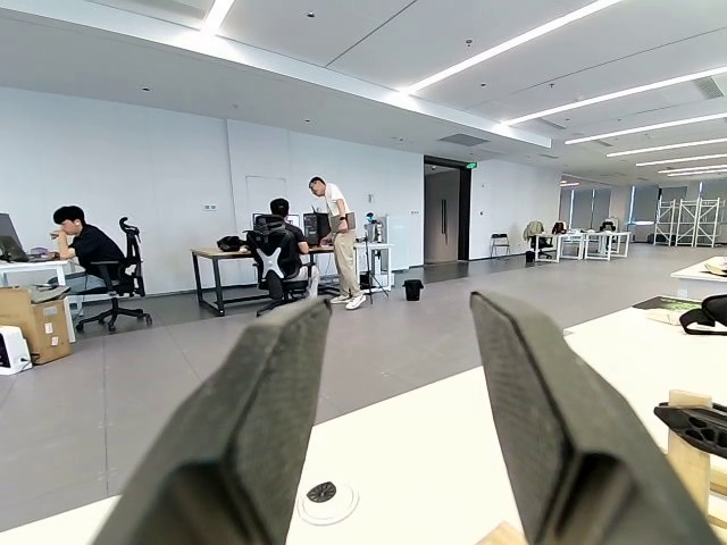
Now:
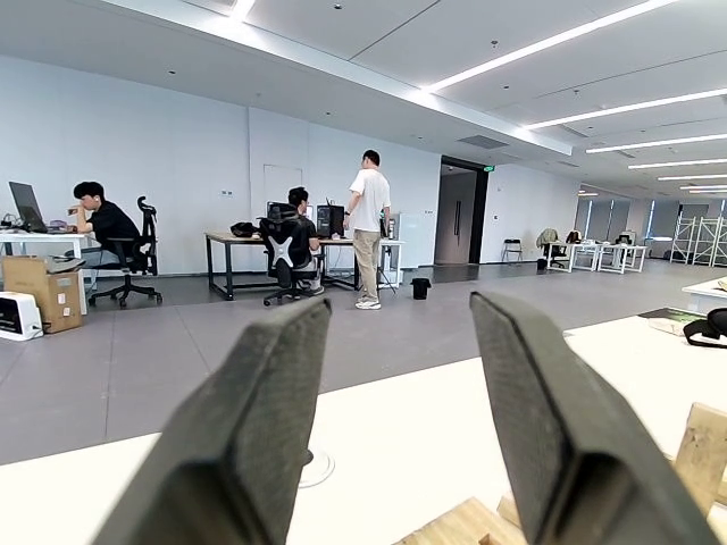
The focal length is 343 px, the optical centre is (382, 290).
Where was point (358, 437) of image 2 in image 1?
[377, 464]
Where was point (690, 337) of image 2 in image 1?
[686, 327]
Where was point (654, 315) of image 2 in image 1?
[649, 305]
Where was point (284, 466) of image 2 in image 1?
on the gripper
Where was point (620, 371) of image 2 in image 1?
[624, 368]
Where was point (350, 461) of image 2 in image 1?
[373, 491]
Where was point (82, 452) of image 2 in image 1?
[98, 506]
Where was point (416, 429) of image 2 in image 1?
[434, 450]
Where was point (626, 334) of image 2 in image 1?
[624, 327]
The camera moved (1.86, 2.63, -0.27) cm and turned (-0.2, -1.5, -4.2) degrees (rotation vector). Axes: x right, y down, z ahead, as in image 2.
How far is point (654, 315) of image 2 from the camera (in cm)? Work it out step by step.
In image 1: (649, 305)
Lens distortion: small
Without the rotation = (649, 305) rotated by (0.2, 1.5, 4.2) degrees = (662, 324)
Shift in y = 324 − 315 = 9 px, too small to triangulate
Depth by eye ≈ 102.6 cm
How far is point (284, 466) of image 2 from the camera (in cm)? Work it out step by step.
In image 1: it moves with the camera, so can't triangulate
Depth by eye ≈ 7.0 cm
